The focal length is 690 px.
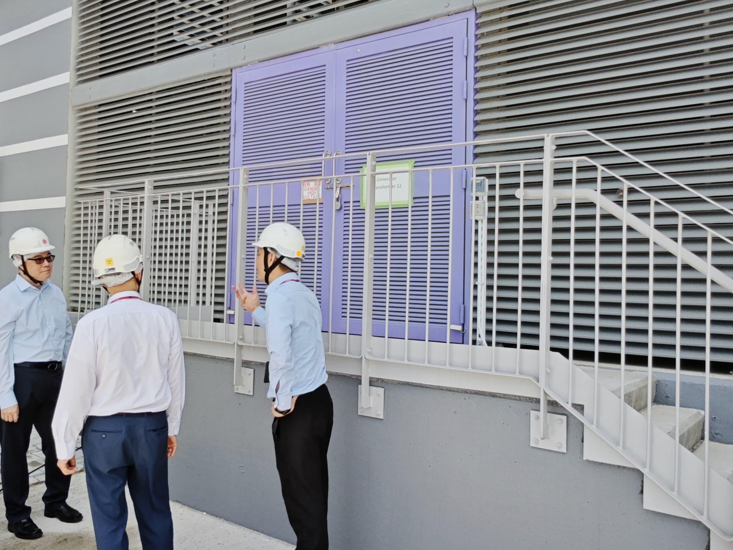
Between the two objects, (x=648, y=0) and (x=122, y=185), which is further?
(x=122, y=185)

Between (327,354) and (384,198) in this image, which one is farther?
(384,198)

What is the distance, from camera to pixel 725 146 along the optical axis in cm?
428

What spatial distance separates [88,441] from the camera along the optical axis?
136 inches

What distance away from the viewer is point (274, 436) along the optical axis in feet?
12.7

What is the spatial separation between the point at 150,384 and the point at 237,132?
12.5 feet

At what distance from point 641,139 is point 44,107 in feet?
24.7

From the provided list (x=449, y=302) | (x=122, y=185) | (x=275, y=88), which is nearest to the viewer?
(x=449, y=302)

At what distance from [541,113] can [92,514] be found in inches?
152

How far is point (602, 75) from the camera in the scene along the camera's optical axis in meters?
4.63

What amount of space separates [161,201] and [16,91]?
345 cm

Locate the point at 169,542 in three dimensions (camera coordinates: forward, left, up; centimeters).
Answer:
(369, 107, -144)

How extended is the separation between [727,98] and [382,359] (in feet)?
8.39

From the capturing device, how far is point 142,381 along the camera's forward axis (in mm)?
3495

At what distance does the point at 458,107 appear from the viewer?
17.4 feet

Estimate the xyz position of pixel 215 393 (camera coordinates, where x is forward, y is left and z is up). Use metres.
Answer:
(5.20, 1.16, -0.90)

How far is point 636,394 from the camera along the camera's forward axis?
381 cm

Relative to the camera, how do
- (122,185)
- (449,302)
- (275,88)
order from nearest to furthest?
(449,302) → (275,88) → (122,185)

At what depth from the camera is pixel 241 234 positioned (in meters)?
5.16

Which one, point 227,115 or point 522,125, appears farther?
point 227,115

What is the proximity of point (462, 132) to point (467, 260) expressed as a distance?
1004 mm

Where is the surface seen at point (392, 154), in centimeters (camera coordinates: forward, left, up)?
(516, -19, 91)

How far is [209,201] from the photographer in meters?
7.14
